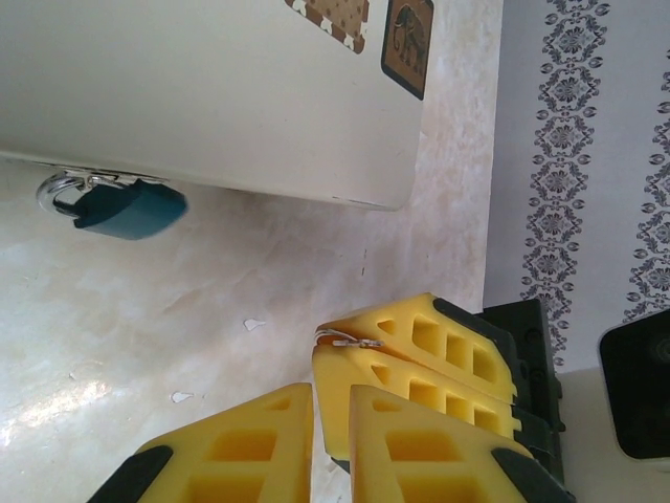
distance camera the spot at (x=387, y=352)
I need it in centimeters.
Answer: 11.8 cm
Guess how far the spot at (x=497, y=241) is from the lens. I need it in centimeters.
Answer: 62.9 cm
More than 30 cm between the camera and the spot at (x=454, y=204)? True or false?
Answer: true
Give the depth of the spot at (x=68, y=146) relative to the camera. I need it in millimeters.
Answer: 70 mm
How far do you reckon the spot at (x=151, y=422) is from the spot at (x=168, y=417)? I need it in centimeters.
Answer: 0.8 cm
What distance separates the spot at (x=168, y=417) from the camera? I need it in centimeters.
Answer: 19.2 cm
